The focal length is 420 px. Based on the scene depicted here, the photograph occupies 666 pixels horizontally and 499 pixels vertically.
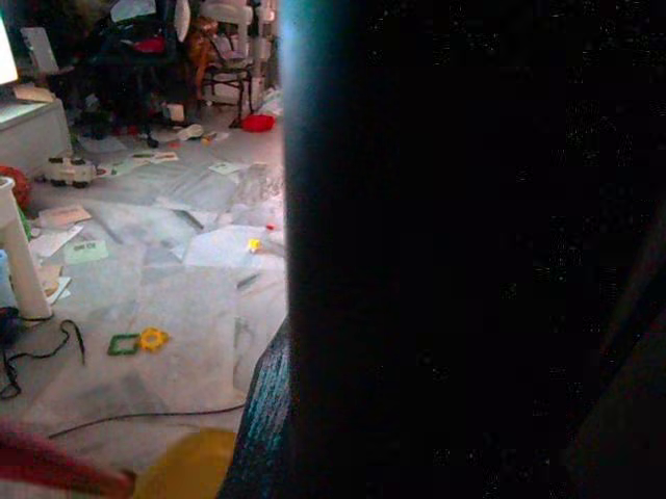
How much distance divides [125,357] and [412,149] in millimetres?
1167

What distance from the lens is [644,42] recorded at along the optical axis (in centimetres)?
5.3

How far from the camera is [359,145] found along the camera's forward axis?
5.4cm

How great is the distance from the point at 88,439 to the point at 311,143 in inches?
40.95

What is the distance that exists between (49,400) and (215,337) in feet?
1.262

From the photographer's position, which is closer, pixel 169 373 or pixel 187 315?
pixel 169 373

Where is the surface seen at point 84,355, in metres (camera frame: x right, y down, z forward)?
(-0.619, 0.268, 1.047)

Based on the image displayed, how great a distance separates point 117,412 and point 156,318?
0.974ft

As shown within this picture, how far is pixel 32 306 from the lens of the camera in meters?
1.092

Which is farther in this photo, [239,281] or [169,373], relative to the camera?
[239,281]

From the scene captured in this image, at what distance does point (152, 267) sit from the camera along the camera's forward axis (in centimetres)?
136.3

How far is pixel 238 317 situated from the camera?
3.961 ft

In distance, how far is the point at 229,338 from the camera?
1139 mm

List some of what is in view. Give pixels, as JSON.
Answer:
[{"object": "handle", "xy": [417, 251]}]

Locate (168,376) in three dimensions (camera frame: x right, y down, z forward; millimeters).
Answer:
(-400, 314, 1017)

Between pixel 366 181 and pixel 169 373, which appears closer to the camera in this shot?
pixel 366 181

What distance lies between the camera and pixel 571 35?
0.052 m

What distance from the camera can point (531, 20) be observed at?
0.051 m
